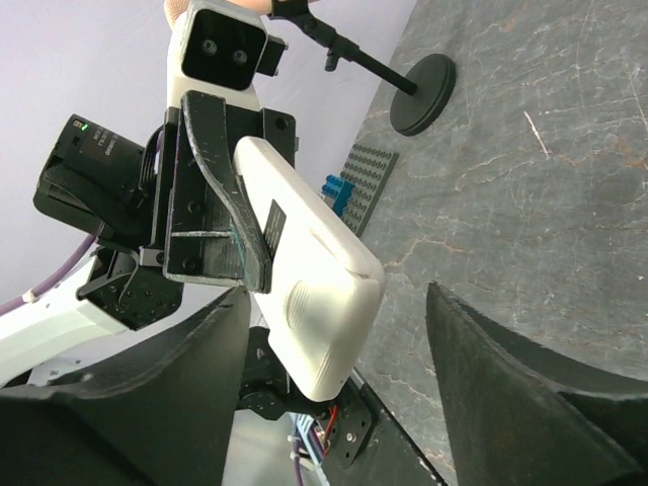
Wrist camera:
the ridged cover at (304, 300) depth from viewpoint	15.0 cm
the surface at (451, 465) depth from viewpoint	36.6 cm
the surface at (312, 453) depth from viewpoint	54.4 cm
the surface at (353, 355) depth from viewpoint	14.0 cm
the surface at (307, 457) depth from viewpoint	55.1 cm
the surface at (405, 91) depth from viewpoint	57.8 cm
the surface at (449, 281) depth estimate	43.9 cm
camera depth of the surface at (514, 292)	36.6 cm
